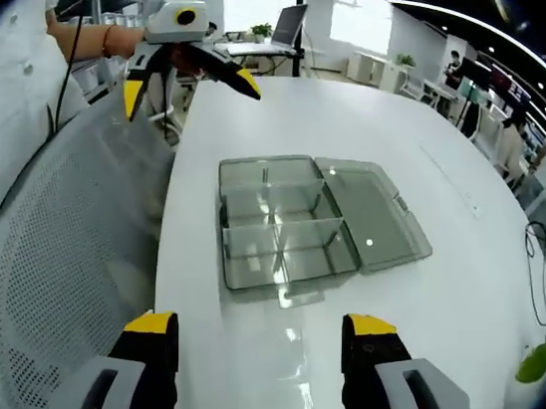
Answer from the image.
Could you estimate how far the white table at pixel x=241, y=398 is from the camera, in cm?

11.9 cm.

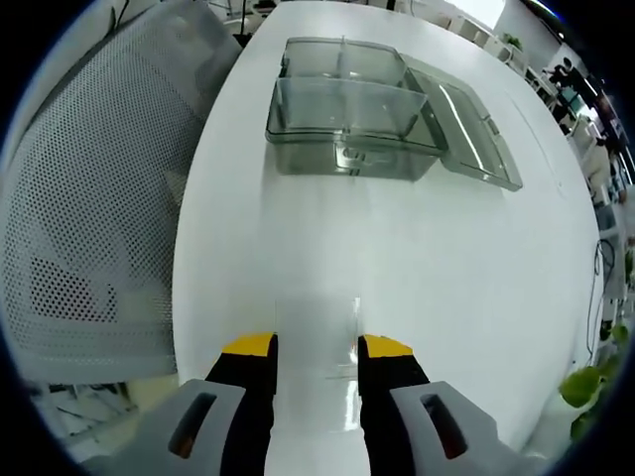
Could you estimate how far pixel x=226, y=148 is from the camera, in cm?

15.5 cm.

